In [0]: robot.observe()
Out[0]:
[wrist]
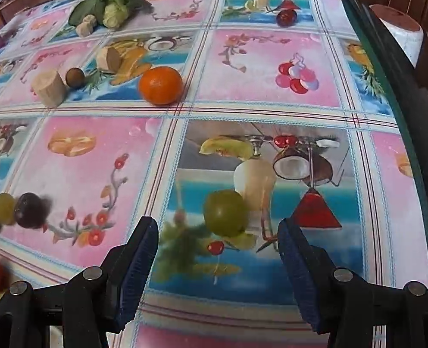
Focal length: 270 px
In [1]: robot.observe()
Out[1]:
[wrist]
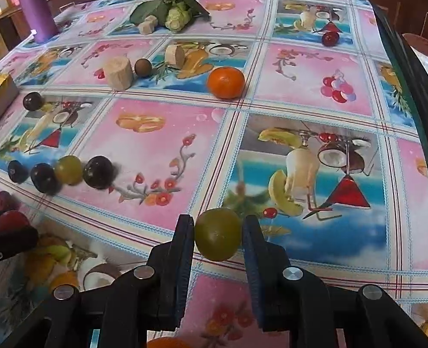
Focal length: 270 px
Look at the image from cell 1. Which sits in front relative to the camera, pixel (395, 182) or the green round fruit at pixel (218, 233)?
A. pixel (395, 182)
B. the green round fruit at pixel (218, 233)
B. the green round fruit at pixel (218, 233)
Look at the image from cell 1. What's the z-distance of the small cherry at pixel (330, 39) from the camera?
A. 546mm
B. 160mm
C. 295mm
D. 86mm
C. 295mm
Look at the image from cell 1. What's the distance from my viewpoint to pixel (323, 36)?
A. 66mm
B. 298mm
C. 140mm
B. 298mm
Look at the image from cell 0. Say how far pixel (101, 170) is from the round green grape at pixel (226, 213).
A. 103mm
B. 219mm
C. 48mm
A. 103mm
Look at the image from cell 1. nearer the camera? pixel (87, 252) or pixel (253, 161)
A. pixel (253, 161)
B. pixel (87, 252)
B. pixel (87, 252)
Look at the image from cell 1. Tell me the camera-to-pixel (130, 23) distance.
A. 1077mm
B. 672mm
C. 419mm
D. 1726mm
C. 419mm
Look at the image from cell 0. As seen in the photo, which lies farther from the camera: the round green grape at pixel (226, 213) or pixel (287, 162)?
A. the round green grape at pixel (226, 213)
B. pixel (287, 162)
B. pixel (287, 162)
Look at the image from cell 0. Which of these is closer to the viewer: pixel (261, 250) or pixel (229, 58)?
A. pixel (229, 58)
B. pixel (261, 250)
B. pixel (261, 250)
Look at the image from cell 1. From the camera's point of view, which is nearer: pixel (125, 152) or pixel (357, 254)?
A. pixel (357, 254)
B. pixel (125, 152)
A. pixel (357, 254)
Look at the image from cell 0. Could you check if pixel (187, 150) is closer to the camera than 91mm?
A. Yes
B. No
B. No
